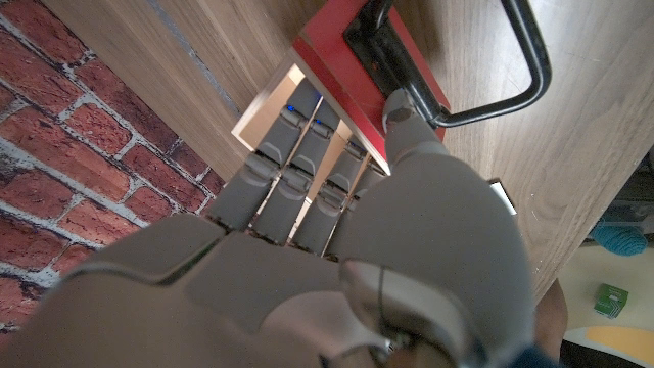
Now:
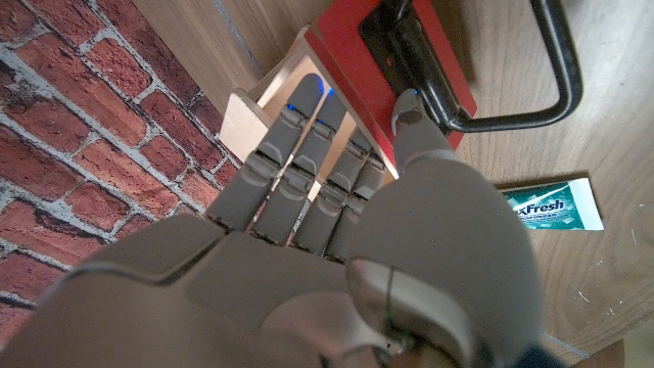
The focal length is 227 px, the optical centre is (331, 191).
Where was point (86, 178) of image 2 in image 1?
[72, 241]
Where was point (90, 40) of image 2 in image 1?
[69, 107]
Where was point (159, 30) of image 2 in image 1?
[138, 89]
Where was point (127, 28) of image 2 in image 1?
[104, 91]
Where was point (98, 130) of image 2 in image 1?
[82, 191]
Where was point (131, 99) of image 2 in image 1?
[112, 156]
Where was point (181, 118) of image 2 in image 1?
[162, 166]
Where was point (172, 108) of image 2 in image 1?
[153, 159]
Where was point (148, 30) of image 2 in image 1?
[125, 90]
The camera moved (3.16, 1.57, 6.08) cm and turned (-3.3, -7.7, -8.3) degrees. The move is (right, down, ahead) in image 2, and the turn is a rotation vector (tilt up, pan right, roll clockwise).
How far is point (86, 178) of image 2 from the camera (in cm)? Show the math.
Same point in image 1: (72, 241)
Lens distortion: small
Corrected for the turn = (72, 241) rotated by (3.3, 7.7, 8.3) degrees = (132, 191)
Parallax in x = 132 - 86 = 46 px
Pixels from centre = 132 - 331 = -199 px
Depth = (focal length * move right - pixels from centre * move ahead) / parallax = (227 * 3.16 - (-199) * 6.08) / 46 = (717.32 - (-1209.92)) / 46 = 1927.24 / 46 = 41.9 cm
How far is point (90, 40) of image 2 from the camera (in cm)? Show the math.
Same point in image 1: (69, 107)
Lens distortion: small, but non-square pixels can throw off triangulation
Depth: about 39.1 cm
